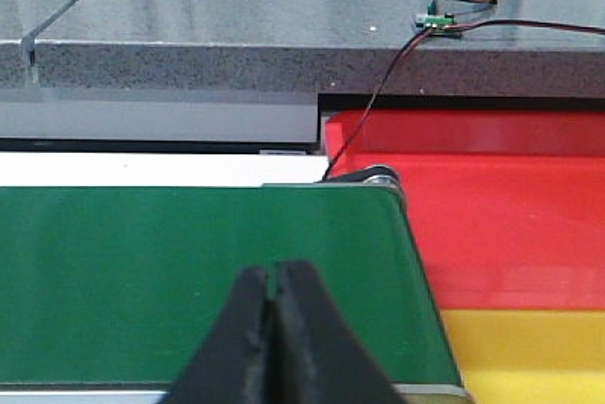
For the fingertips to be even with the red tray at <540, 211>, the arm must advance 14 inches.
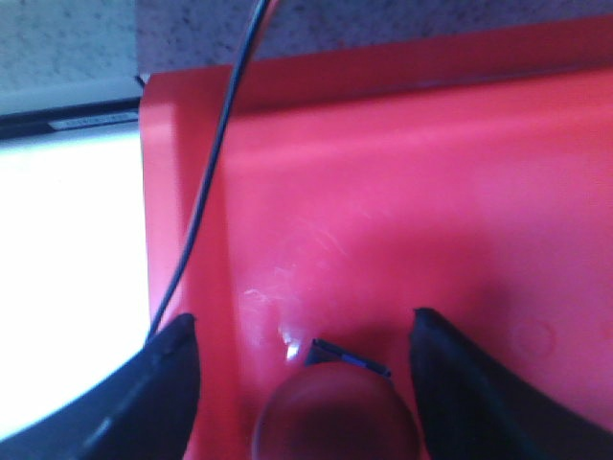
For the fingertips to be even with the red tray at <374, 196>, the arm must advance 3 inches.
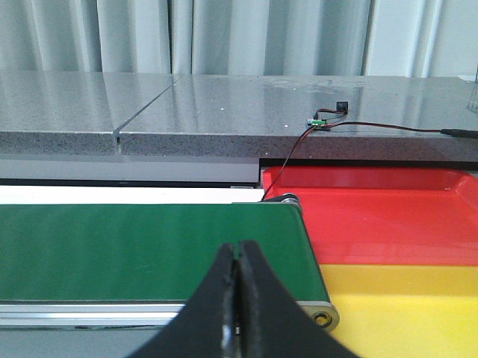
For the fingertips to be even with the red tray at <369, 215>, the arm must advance 15 inches.
